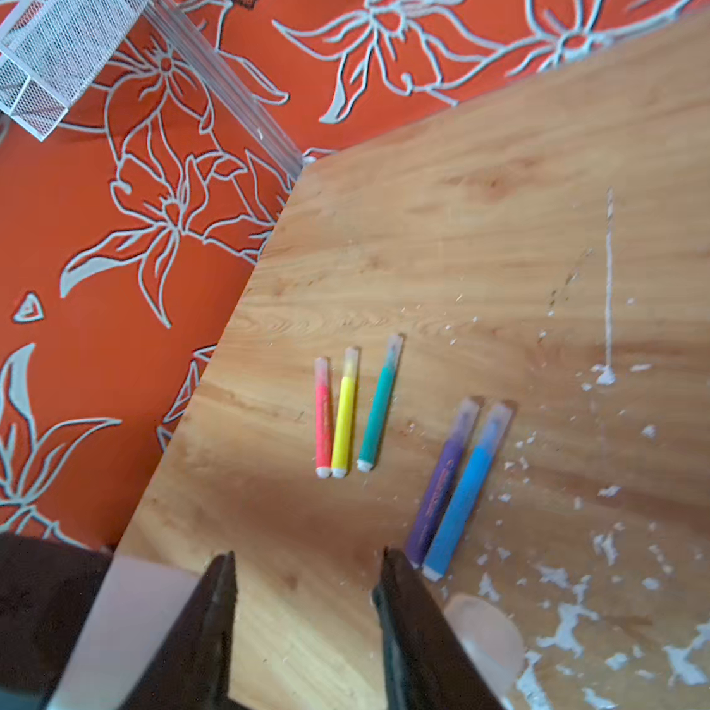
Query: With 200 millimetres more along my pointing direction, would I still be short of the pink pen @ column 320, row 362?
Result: Yes.
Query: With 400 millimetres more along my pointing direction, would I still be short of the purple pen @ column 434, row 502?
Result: No.
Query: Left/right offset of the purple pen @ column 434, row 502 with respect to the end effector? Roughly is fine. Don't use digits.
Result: Right: one hundred two millimetres.
